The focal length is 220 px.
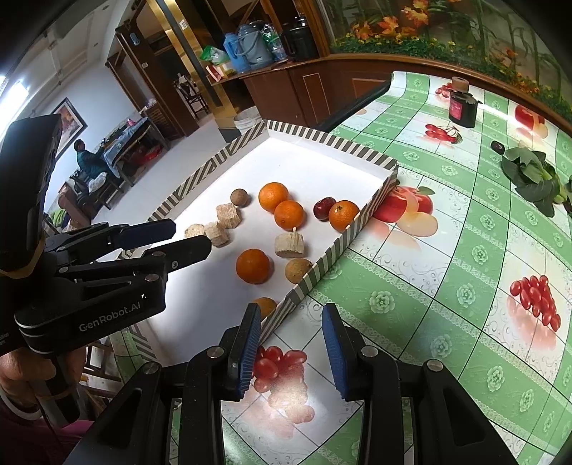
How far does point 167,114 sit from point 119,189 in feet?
4.682

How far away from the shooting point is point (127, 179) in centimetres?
267.7

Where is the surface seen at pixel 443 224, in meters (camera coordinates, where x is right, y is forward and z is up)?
(0.162, 0.188, 0.031)

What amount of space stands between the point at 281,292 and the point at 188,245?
97 millimetres

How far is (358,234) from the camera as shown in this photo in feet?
0.702

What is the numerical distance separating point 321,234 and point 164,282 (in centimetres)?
15.7

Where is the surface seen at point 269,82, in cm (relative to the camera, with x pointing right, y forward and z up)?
(-11.9, 109.2, 109.8)

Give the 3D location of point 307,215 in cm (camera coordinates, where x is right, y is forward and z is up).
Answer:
(2.2, 23.7, 4.3)

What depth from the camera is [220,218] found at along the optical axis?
0.248m

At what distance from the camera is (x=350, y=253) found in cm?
20.6

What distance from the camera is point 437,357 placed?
0.434 ft

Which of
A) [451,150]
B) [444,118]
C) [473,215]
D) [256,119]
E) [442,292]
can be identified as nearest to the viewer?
[442,292]

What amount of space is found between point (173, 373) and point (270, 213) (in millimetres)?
208

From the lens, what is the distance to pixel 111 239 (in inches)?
5.20

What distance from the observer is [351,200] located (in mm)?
232

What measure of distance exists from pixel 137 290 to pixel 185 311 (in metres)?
0.154

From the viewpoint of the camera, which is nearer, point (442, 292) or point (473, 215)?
point (442, 292)

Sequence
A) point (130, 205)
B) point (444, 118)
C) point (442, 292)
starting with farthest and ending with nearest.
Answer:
point (130, 205)
point (444, 118)
point (442, 292)

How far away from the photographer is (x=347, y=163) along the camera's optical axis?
0.841 ft

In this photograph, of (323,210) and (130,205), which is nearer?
(323,210)

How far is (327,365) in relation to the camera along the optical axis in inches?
6.26

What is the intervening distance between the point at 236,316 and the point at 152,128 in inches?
148.99
